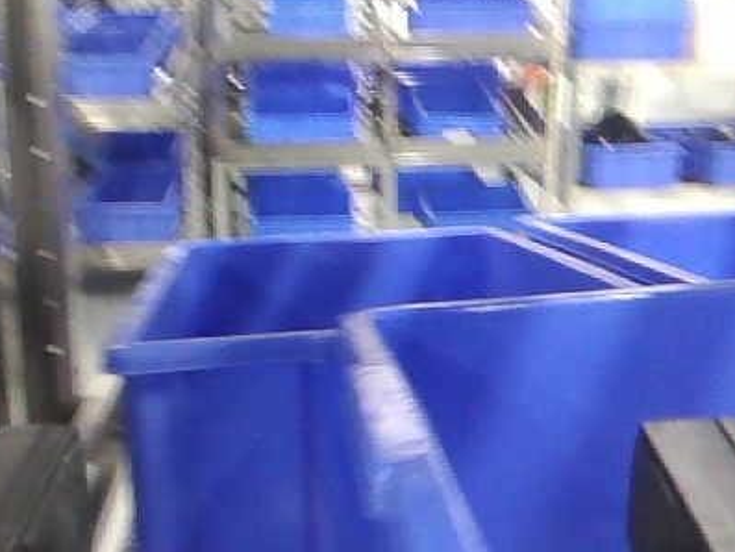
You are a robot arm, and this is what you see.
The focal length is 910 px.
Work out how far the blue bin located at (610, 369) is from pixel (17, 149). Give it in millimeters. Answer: approx. 624 millimeters
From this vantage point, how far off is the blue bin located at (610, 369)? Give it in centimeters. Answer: approx. 51.7 centimeters
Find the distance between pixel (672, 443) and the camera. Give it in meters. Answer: approx. 0.114 meters
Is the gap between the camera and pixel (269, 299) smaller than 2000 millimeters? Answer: yep
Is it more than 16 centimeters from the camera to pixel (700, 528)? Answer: nope
